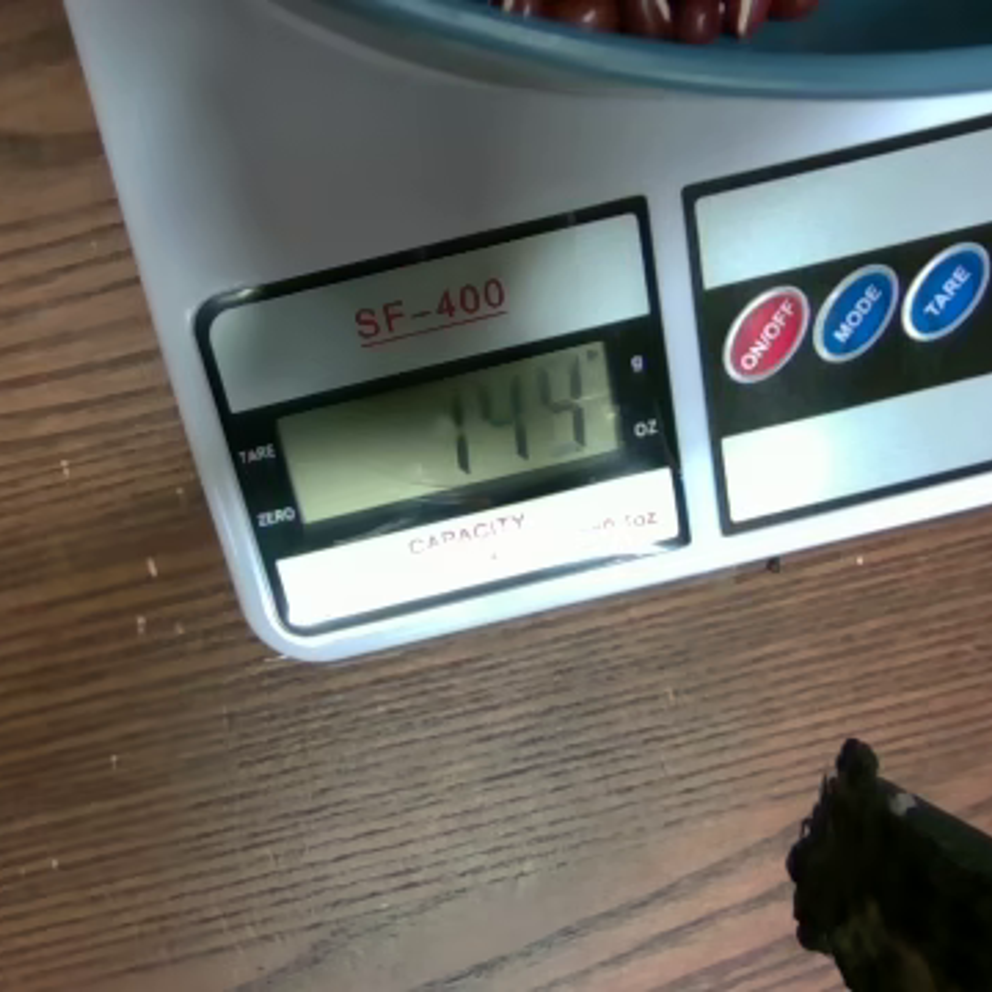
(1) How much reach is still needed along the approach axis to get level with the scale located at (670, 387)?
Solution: Approximately 0.062 meters.
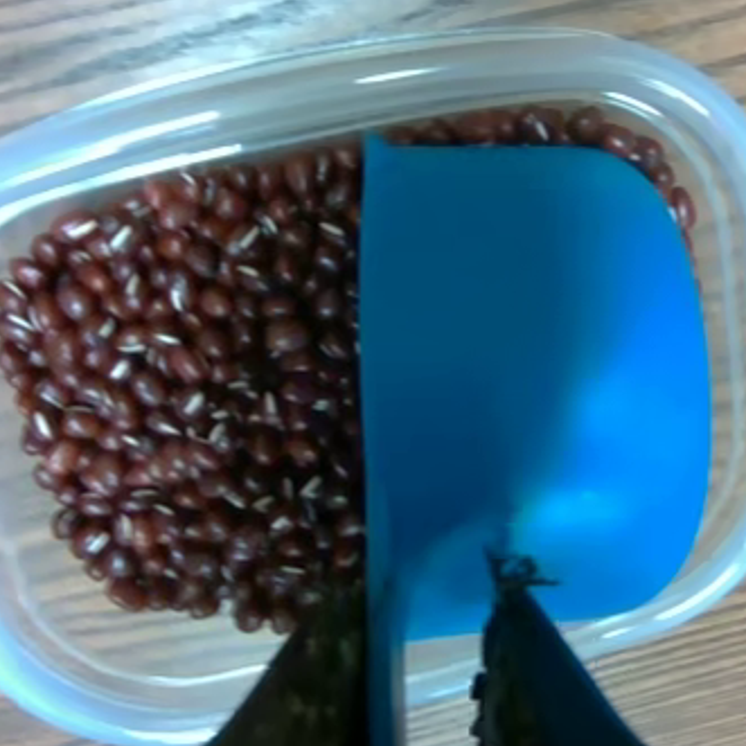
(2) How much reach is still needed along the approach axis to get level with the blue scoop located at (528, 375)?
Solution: Approximately 0.017 meters.
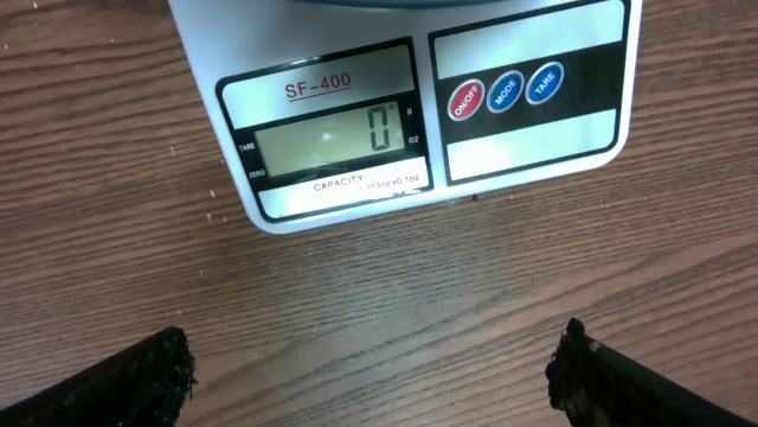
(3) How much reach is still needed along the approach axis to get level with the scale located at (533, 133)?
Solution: Approximately 0.073 meters.
